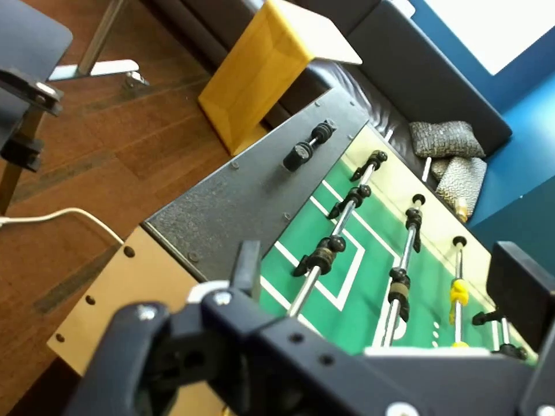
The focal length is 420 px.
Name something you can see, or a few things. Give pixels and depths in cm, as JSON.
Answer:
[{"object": "green pitch", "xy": [360, 312], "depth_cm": 77.2}, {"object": "dark sofa", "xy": [412, 63], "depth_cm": 286.0}]

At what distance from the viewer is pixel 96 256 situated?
1461 millimetres

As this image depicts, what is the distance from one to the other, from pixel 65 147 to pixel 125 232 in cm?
39.9

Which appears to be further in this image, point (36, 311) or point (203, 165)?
point (203, 165)

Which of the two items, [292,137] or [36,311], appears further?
[36,311]

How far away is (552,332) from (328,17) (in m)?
3.100

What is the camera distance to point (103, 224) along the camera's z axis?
1529 millimetres

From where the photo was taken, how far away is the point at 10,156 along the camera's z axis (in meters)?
0.541

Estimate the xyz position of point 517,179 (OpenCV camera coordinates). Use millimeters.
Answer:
(1252, -150, 2170)

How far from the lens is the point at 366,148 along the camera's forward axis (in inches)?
41.19

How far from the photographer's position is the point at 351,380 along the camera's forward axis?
0.076 meters

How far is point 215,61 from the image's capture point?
253.8cm

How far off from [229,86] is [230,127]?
21.7 centimetres

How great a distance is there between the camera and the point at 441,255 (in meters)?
1.110

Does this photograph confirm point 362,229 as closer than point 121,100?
Yes

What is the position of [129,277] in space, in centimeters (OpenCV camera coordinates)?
(-15.9, 7.5, 46.5)

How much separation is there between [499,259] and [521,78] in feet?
12.976

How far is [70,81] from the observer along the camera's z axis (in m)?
1.837
